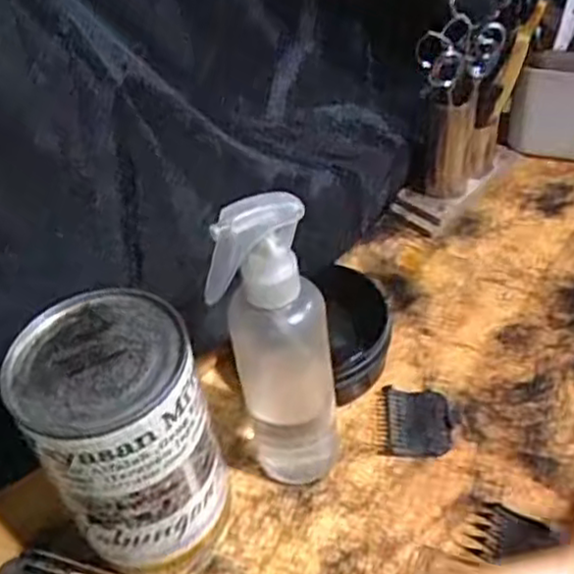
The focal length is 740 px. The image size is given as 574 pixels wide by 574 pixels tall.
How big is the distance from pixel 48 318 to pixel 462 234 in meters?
0.347

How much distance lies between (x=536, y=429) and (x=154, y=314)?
9.80 inches

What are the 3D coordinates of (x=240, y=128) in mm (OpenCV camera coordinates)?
(-28, -97, 447)

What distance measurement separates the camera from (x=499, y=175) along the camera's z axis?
61.6cm

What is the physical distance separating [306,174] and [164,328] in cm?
19.2

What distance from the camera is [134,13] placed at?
14.39 inches

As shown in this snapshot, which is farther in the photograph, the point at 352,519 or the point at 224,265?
the point at 352,519

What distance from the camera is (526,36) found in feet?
1.701

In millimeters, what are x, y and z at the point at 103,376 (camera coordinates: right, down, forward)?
(-85, 41, 342)

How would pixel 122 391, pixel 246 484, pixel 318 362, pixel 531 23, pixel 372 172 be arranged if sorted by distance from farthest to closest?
pixel 372 172 → pixel 531 23 → pixel 246 484 → pixel 318 362 → pixel 122 391

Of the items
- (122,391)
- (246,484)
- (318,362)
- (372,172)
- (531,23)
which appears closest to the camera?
(122,391)

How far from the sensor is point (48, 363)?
13.56 inches

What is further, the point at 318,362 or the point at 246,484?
the point at 246,484

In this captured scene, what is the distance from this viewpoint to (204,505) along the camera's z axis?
1.299 feet

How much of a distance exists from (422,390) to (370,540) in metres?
0.110

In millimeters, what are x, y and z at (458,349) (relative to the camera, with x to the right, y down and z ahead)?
(119, 43, 509)

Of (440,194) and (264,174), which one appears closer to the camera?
(264,174)

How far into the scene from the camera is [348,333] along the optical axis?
19.29 inches

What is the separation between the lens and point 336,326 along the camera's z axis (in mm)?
487

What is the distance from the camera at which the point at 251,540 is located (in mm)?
421

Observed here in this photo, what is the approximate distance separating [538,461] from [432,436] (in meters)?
0.063

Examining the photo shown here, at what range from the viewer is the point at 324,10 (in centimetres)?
49.2

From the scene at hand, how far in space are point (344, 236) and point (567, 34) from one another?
1.004 ft
